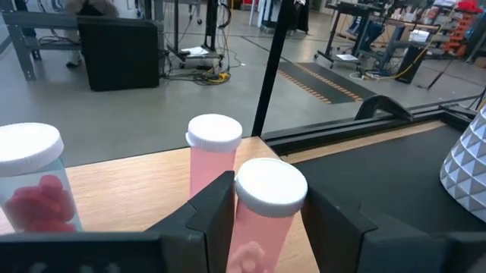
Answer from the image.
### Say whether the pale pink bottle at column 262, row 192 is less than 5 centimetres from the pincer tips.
yes

